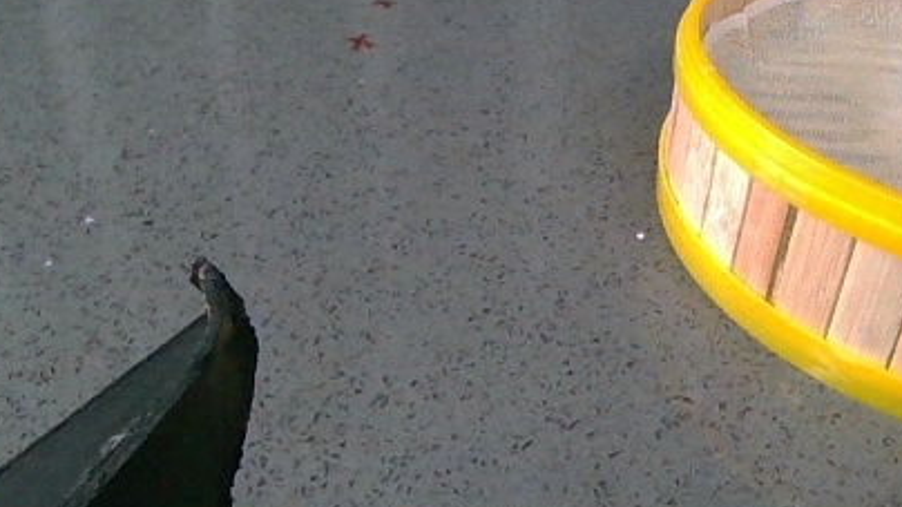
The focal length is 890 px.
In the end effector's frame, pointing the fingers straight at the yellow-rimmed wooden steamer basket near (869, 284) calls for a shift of 8 cm to the right and 8 cm down.
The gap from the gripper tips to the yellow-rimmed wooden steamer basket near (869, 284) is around 16 cm.
